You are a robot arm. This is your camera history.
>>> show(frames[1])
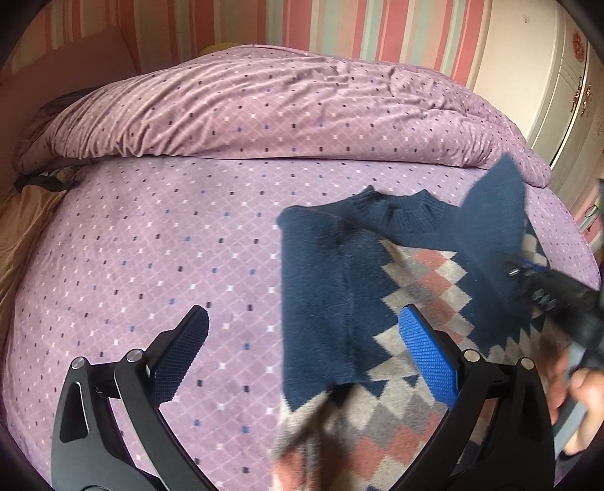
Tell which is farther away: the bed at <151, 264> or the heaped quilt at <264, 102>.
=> The heaped quilt
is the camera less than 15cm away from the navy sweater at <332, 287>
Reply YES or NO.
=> NO
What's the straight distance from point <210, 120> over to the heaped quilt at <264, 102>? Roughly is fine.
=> Approx. 11cm
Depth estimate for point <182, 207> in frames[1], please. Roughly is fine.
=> Approx. 35cm
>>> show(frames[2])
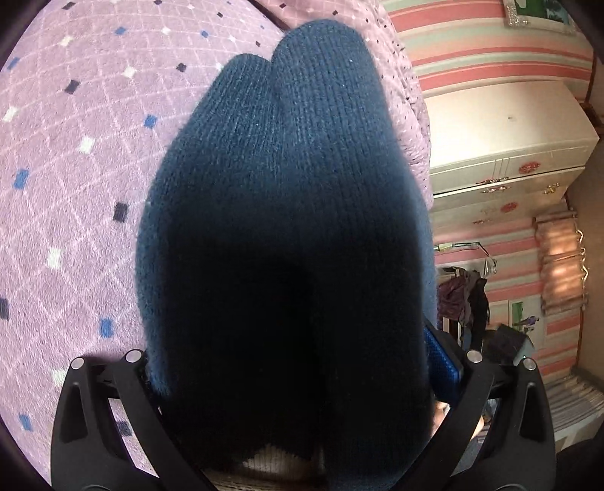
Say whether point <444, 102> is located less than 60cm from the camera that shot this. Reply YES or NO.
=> NO
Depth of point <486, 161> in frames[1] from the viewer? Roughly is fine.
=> Approx. 49cm
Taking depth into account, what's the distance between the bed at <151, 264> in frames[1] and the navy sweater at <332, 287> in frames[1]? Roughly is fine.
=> Approx. 26cm
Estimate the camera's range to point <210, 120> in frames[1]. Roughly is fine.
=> Approx. 38cm
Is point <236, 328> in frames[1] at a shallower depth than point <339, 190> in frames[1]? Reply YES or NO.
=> YES
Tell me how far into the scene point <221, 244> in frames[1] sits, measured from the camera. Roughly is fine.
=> Approx. 32cm
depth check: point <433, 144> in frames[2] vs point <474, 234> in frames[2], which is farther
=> Point <474, 234> in frames[2]
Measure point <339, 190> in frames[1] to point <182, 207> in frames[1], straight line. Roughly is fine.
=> Approx. 27cm
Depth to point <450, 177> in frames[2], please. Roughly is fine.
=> Approx. 126cm
